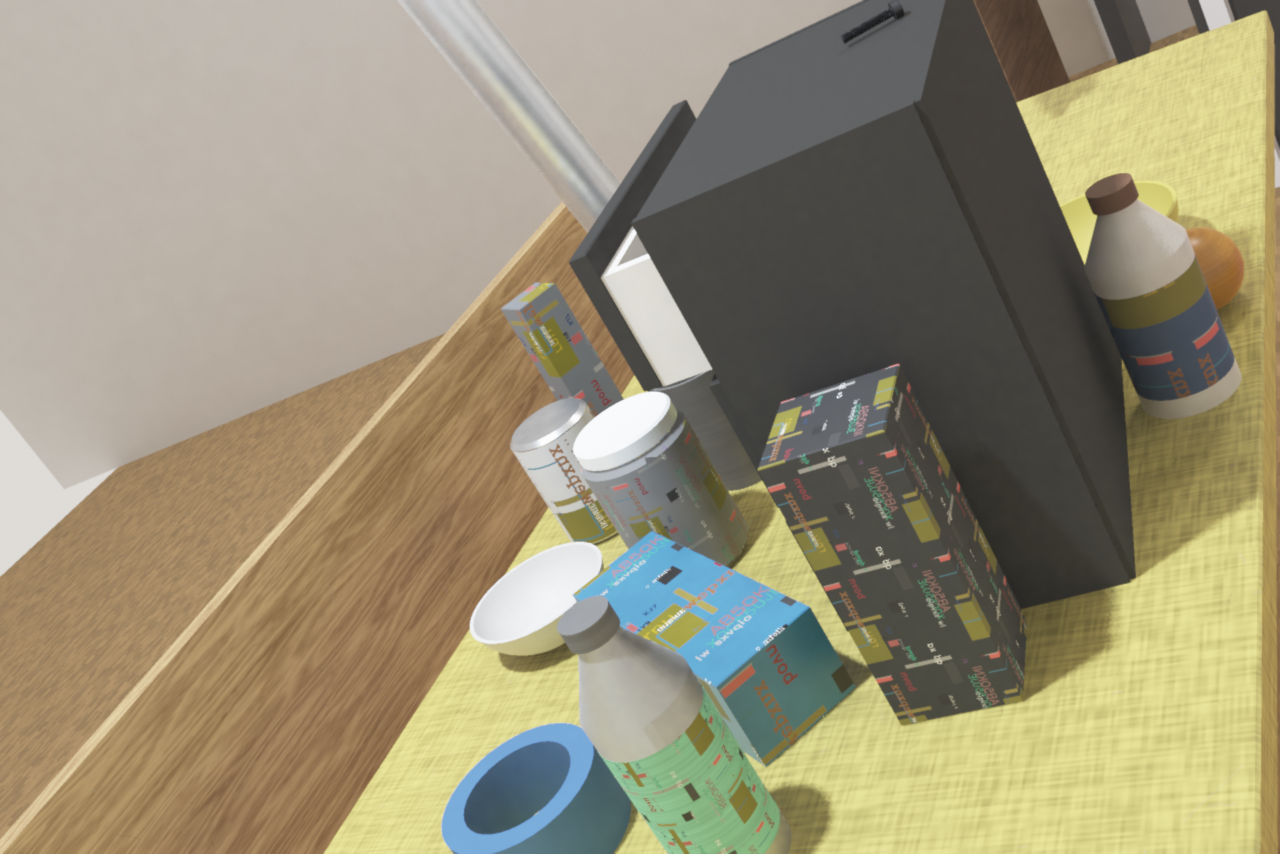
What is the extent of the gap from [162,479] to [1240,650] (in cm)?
506.4

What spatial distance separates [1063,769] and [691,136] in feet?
1.408

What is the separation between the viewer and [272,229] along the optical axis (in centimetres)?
501.3

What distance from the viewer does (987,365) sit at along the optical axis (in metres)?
0.761

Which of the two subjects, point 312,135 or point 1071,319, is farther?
point 312,135

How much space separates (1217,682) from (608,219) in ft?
1.385

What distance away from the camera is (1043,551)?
81.6 cm

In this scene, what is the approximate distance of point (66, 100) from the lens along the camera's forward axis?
4940 millimetres

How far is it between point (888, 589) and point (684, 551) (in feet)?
0.764

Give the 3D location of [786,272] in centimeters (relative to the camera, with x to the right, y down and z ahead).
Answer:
(8.0, -8.4, 76.1)

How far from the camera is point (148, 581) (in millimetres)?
4361

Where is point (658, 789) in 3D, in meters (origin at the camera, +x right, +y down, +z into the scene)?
(0.010, 0.188, 0.725)

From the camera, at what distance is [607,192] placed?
1.294m

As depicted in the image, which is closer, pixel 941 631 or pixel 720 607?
pixel 941 631

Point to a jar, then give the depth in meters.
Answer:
(659, 479), 1.011 meters

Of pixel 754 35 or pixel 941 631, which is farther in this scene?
pixel 754 35

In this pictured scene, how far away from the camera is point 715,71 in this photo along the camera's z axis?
14.071ft

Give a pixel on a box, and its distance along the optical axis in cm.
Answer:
[897,547], 73.9 cm

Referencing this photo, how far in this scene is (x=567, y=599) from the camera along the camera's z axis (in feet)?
3.711
